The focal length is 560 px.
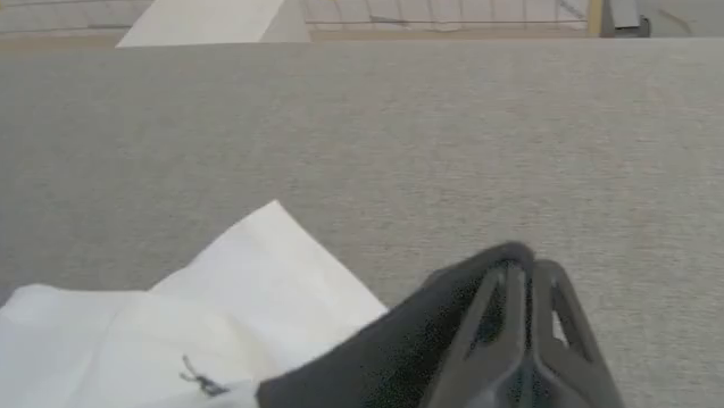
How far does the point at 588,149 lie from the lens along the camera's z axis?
26.6 cm

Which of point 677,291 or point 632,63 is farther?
point 632,63

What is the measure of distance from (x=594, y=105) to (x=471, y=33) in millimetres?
636

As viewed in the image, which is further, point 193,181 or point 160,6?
point 160,6

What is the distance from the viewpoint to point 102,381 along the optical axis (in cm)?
24.3

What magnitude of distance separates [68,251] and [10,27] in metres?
1.017

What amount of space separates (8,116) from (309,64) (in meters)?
0.189

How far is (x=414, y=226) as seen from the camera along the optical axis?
259 millimetres

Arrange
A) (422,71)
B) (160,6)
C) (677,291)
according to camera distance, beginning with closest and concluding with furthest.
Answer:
(677,291) → (422,71) → (160,6)

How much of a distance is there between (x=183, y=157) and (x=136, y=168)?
0.024m

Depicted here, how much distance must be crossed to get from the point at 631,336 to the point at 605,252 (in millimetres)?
41

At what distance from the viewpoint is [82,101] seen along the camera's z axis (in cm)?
40.2

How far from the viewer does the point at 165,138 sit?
352 mm

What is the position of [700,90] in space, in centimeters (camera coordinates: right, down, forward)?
(18.4, -6.4, 27.7)

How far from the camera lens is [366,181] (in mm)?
288

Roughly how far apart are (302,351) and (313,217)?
71 mm

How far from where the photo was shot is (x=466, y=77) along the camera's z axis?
1.095ft

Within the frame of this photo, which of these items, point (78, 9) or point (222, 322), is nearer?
point (222, 322)

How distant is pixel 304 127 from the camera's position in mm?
331

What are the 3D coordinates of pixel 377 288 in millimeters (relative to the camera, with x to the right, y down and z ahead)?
(7, 35, 242)

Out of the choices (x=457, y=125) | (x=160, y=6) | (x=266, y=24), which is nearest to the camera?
(x=457, y=125)

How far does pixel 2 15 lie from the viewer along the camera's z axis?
3.691 feet

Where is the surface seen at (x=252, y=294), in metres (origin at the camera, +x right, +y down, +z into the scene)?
(-0.043, 0.038, 0.249)
